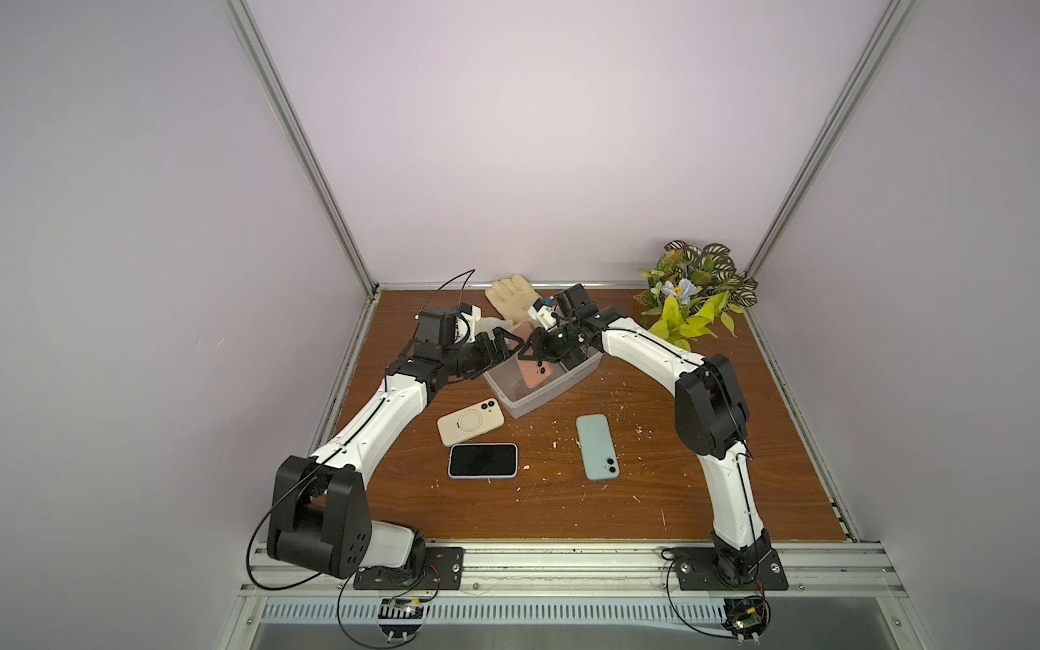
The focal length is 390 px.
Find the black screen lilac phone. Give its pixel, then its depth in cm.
(467, 461), 89.1 cm
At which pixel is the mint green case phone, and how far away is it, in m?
(598, 446), 0.904 m
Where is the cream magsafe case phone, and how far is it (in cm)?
(462, 426), 93.2 cm
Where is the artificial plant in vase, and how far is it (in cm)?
(690, 291), 84.3 cm
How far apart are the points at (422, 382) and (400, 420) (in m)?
0.07
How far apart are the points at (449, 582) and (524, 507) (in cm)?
19.1
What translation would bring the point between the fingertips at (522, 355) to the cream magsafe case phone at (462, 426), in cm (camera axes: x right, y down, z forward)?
-14.3, 16.9, 0.6
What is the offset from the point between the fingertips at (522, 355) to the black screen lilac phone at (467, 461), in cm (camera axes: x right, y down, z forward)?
-12.4, 23.8, -3.4
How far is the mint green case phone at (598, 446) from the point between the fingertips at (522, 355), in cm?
27.3
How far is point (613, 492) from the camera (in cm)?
84.5
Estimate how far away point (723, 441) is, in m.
0.57
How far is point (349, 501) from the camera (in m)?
0.42
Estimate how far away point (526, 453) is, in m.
0.90
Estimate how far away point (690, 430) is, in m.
0.57
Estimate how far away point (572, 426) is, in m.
0.94
